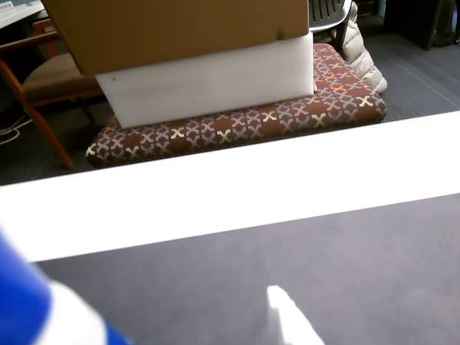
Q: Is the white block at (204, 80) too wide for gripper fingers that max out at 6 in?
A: No
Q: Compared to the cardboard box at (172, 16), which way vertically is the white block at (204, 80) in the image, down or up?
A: Down
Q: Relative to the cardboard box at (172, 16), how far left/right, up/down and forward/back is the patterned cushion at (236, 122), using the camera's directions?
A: 3.8 in right / 6.1 in down / 3.4 in forward
